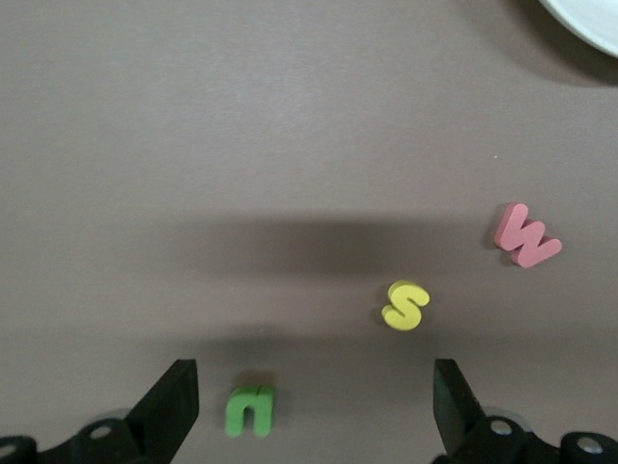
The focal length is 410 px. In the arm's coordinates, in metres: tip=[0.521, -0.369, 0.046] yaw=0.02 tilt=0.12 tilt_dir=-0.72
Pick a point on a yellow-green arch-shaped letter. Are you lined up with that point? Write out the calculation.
Yellow-green arch-shaped letter: at (257, 399)
Spot straight below the gripper: (313, 314)
Gap right in the image: about -0.031 m
Gap up in the image: about -0.041 m
Image right, in the arm's axes = (cos(yaw), sin(yaw)) = (cos(0.02), sin(0.02)) = (1.000, 0.020)
Image up, in the arm's axes = (-sin(yaw), cos(yaw)) = (-0.020, 1.000)
Move = gap right * image right + gap up * image up = -0.031 * (1.000, 0.020) + (-0.041) * (-0.020, 1.000) = (-0.030, -0.042) m
New position = tip + move = (0.521, -0.369) + (-0.030, -0.042) = (0.491, -0.411) m
Distance to move = sqrt((-0.030)^2 + (-0.042)^2) = 0.052 m
Lined up (within 0.02 m)? 0.052 >= 0.02, so no
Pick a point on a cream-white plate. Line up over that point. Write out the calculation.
Cream-white plate: at (617, 0)
Spot straight below the gripper: (313, 314)
Gap right in the image: about 0.154 m
Gap up in the image: about 0.155 m
Image right, in the arm's axes = (cos(yaw), sin(yaw)) = (cos(0.02), sin(0.02)) = (1.000, 0.020)
Image up, in the arm's axes = (-sin(yaw), cos(yaw)) = (-0.020, 1.000)
Move = gap right * image right + gap up * image up = 0.154 * (1.000, 0.020) + 0.155 * (-0.020, 1.000) = (0.151, 0.158) m
New position = tip + move = (0.521, -0.369) + (0.151, 0.158) = (0.672, -0.211) m
Distance to move = sqrt(0.151^2 + 0.158^2) = 0.219 m
Lined up to begin with (within 0.02 m)? 0.219 >= 0.02, so no
